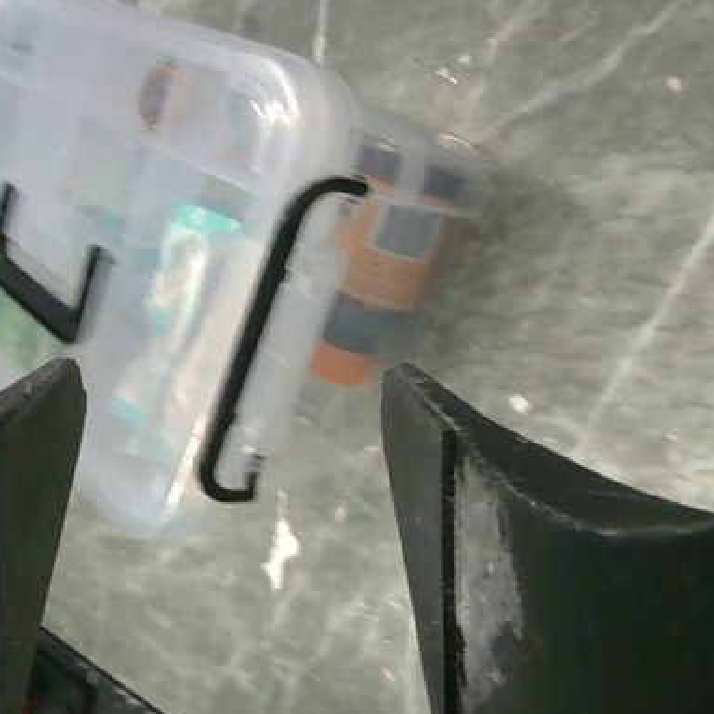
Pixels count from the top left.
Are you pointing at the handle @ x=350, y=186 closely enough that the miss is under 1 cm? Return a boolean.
false
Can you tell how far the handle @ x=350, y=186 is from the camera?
20.2 cm
